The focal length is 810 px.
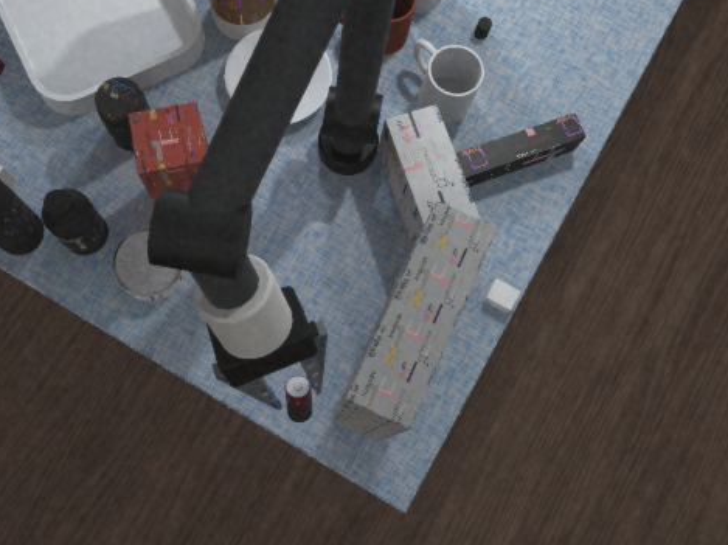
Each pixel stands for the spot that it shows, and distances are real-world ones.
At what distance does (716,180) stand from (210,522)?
1250 mm

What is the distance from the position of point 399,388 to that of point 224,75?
566 mm

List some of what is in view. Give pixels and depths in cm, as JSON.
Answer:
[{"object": "block", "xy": [502, 295], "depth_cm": 100.9}, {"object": "box", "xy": [422, 166], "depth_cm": 96.1}, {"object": "can", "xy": [142, 274], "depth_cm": 96.4}]

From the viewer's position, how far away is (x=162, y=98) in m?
1.06

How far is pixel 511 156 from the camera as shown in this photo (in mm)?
1024

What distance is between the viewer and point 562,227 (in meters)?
1.71

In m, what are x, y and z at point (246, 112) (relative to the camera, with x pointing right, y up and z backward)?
(-0.080, 0.109, -0.549)

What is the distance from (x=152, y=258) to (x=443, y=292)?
26.5 cm

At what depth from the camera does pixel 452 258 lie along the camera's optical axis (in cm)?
72.4

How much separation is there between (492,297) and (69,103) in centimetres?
58.4

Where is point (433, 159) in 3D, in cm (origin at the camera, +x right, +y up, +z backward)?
(8.2, 13.4, -96.5)

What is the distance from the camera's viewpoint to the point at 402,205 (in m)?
1.02

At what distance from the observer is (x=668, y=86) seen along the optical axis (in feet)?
5.92

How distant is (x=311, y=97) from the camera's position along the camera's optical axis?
3.484 feet

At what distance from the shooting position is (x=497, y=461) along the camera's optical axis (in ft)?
5.20
